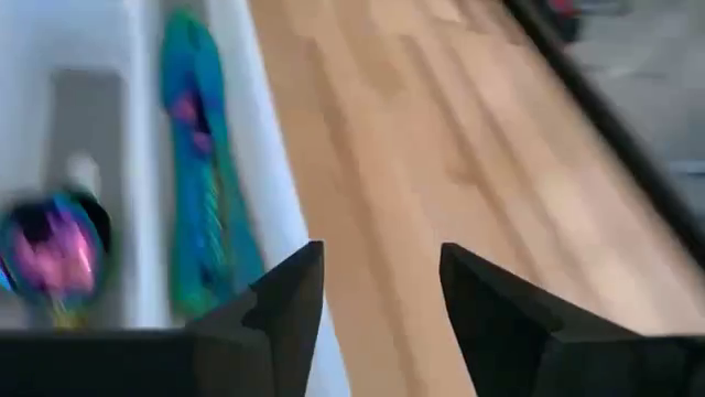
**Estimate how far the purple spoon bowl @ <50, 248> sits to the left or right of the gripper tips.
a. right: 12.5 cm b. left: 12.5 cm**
b. left: 12.5 cm

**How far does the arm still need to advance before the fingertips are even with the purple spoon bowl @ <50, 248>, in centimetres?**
2.5 cm

